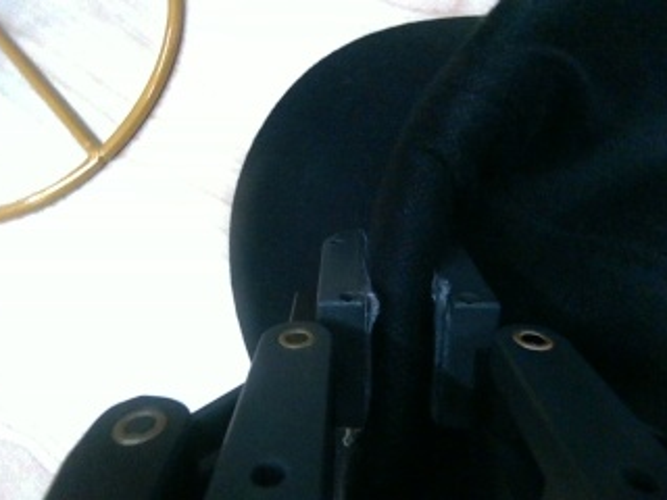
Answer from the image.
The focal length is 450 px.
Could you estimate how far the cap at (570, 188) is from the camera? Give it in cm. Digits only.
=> 12.5
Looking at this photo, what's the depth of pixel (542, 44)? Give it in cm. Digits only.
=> 11.0
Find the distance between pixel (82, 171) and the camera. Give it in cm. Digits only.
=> 16.9
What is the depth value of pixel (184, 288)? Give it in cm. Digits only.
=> 15.8
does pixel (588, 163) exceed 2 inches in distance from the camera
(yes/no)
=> Yes.
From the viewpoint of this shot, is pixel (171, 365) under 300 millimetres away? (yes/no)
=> Yes.
